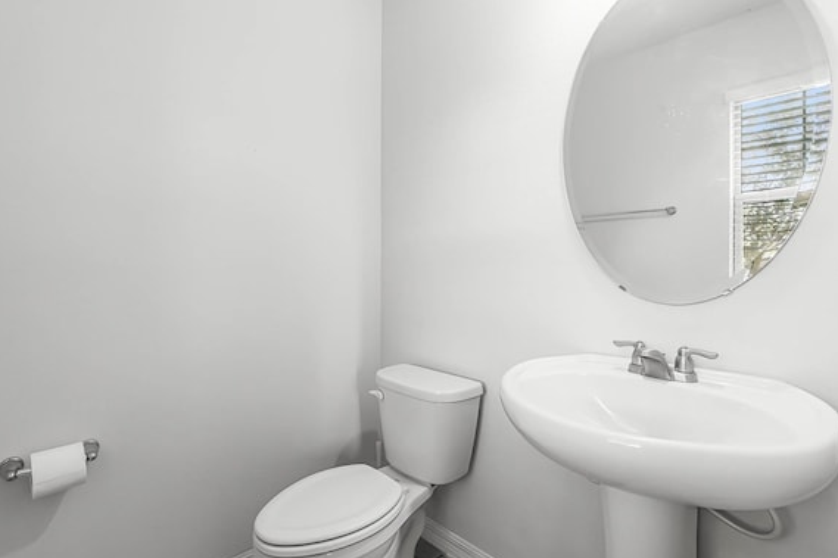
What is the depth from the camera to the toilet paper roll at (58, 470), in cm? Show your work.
Edges: (30, 477), (87, 462)
Real size across the view ≈ 14.7 cm
Size in pixels = sqrt((87 - 30)^2 + (477 - 462)^2) = 59 px
Focal length ≈ 420 px
Distance from the camera = focal length * real size / size in pixels = 420 * 14.7 / 59 = 104.6 cm
